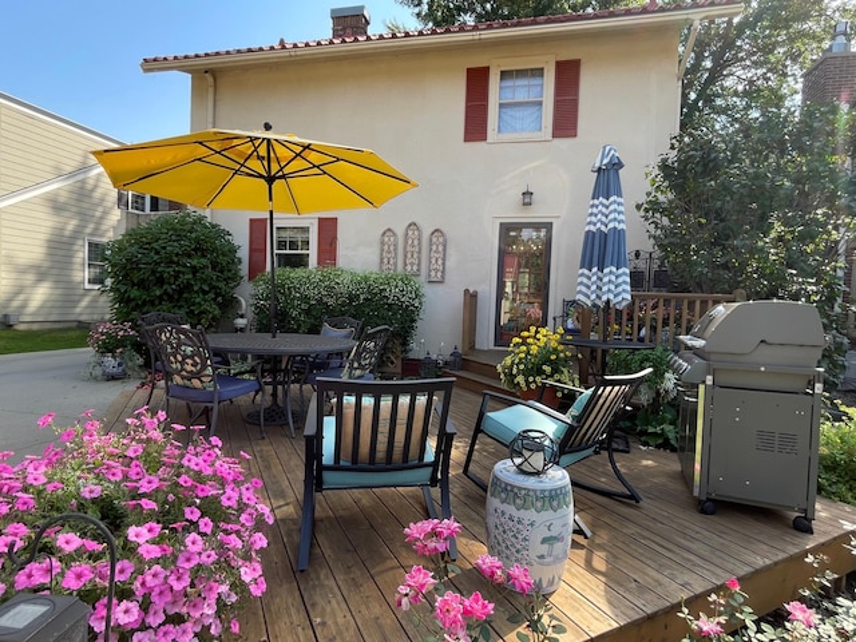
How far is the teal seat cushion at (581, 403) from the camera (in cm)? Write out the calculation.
Edge pixels: (593, 386), (570, 419)
Actual size ≈ 22.7 cm
Size in pixels = √((593 − 570)² + (419 − 386)²) = 40 px
Focal length ≈ 450 px
Distance from the camera = focal length × actual size / size in pixels = 450 × 22.7 / 40 = 255.4 cm
